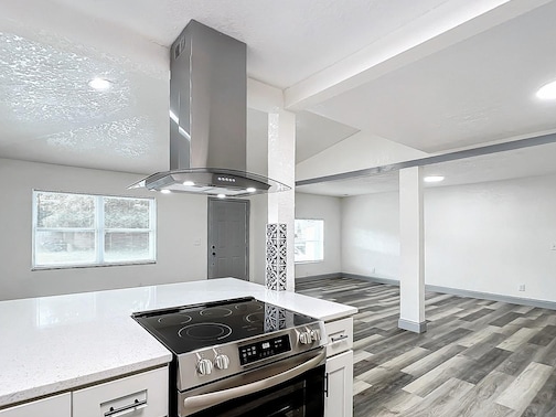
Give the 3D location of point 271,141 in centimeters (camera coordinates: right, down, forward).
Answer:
(-6, -52, 250)

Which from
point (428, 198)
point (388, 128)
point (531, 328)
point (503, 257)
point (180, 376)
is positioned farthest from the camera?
point (428, 198)

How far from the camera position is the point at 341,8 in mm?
1593

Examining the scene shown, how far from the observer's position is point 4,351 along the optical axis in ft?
3.53

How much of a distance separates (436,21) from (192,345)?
74.4 inches

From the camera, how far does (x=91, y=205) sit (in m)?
5.03

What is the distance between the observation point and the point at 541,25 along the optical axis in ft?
5.86

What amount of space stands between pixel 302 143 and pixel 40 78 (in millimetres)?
3815

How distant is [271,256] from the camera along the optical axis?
7.68 ft

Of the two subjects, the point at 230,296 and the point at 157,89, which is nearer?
the point at 230,296

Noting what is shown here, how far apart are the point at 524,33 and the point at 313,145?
380cm

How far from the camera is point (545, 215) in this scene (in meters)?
5.48

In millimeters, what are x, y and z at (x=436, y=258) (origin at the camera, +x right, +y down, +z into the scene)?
(3415, 1113, 6825)

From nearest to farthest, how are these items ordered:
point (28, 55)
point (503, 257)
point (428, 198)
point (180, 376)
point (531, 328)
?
point (180, 376) → point (28, 55) → point (531, 328) → point (503, 257) → point (428, 198)

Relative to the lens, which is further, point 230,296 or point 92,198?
point 92,198

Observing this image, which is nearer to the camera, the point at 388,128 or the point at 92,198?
the point at 388,128

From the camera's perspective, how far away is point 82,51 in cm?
174

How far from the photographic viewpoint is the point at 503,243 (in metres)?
5.92

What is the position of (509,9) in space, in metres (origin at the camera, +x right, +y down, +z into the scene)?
(0.99, -0.85, 1.44)

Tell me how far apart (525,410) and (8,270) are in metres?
6.03

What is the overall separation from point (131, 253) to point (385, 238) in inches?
225

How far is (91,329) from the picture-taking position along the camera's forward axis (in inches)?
52.8

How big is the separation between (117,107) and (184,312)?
2285 millimetres
